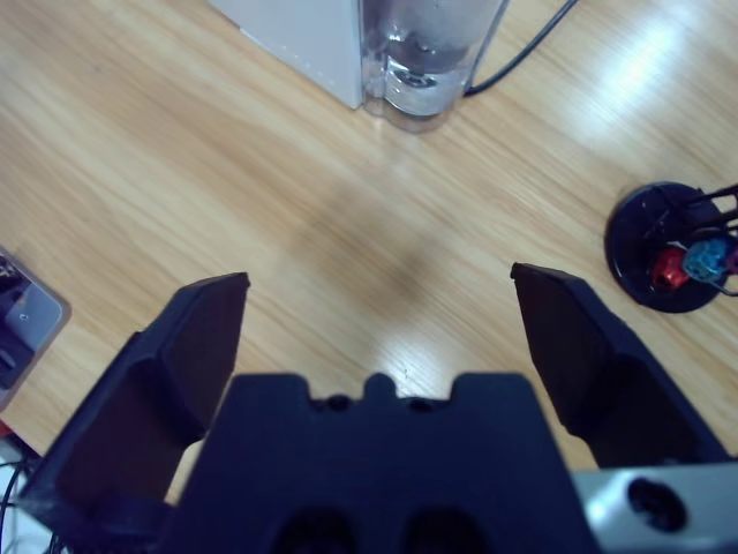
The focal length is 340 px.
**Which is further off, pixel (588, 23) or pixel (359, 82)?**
Pixel (588, 23).

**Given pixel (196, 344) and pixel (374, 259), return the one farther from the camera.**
Pixel (374, 259).

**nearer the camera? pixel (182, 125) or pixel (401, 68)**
Pixel (401, 68).

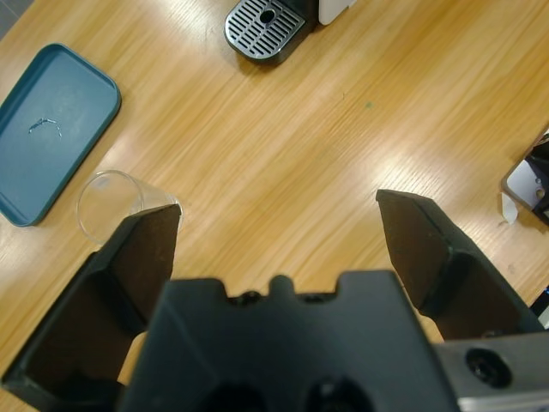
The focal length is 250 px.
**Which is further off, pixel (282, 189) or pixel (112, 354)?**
Pixel (282, 189).

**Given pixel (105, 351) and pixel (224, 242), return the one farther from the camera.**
Pixel (224, 242).

